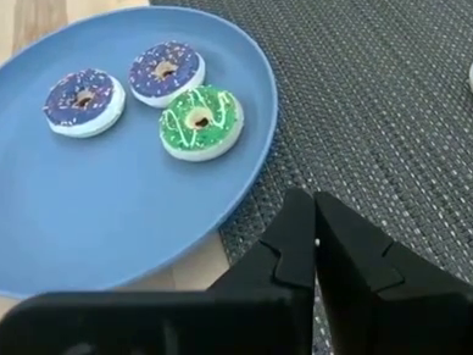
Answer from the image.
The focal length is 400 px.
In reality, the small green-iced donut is 4.8 cm wide.
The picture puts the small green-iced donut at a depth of 22.9 cm.
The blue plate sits 21.3 cm from the camera.
